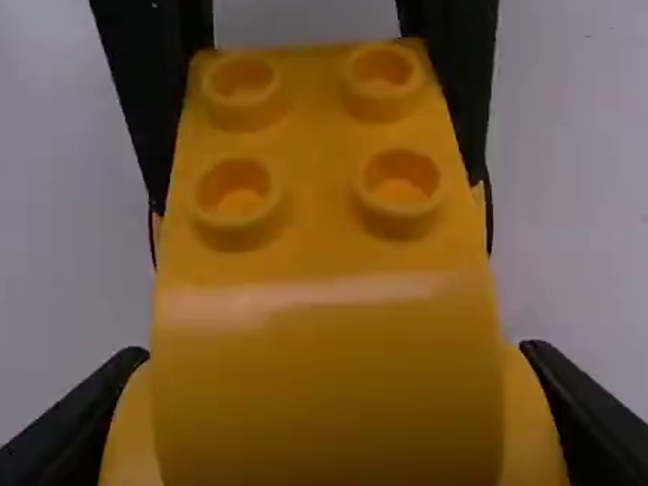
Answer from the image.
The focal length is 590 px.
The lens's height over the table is 11.0 centimetres.
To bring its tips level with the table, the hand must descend 1.5 centimetres.
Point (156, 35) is 6.1 centimetres above the table.
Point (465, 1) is 6.2 centimetres above the table.
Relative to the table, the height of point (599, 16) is 0.0 centimetres.
